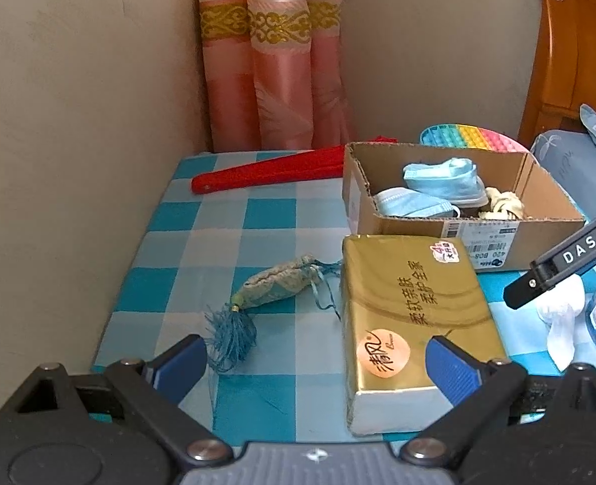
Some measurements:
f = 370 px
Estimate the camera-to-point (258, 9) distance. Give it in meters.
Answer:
0.461
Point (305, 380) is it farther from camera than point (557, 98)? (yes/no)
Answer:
No.
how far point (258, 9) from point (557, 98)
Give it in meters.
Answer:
0.952
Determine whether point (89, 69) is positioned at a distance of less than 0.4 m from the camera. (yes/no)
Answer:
Yes.
